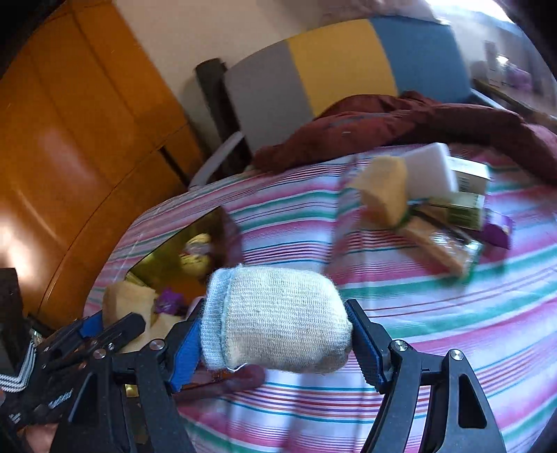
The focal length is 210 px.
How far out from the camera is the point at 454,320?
14.1cm

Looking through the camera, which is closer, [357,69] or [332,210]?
[332,210]

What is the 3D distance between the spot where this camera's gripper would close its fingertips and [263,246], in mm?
189

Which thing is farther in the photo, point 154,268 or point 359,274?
point 154,268

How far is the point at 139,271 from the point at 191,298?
175mm

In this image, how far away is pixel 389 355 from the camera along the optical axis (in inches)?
2.63

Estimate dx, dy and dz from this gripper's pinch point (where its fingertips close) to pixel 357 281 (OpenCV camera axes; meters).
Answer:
(0.083, 0.002, 0.085)

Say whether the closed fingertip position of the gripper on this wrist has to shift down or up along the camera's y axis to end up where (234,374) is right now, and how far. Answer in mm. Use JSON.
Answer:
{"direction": "down", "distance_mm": 71}

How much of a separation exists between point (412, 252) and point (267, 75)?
942mm

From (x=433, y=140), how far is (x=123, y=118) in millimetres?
1356

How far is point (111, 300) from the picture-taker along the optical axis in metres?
0.139

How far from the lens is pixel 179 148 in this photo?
1180 millimetres

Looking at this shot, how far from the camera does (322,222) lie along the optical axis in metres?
0.303

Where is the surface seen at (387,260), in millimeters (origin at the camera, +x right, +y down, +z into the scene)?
(122, 18, 214)

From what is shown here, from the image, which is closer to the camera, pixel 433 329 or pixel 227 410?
pixel 433 329

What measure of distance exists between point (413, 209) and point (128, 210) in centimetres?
115.4

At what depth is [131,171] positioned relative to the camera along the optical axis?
900mm

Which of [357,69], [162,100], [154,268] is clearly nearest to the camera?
[154,268]

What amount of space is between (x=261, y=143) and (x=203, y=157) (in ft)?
1.969

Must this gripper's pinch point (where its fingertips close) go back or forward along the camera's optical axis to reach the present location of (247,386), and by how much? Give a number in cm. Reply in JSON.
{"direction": "forward", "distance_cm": 4.5}

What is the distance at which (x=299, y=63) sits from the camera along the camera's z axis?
65.2 centimetres

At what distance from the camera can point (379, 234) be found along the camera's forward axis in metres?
0.240

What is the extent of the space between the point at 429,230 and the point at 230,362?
0.229 meters

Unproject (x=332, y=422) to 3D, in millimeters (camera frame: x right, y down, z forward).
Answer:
(47, 152, 132)

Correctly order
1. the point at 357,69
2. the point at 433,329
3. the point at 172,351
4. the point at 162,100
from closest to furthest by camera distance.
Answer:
the point at 172,351
the point at 433,329
the point at 357,69
the point at 162,100

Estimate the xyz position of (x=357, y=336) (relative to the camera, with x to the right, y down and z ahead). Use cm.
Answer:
(3.7, 4.3, 8.8)

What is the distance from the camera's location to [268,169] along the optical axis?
461mm
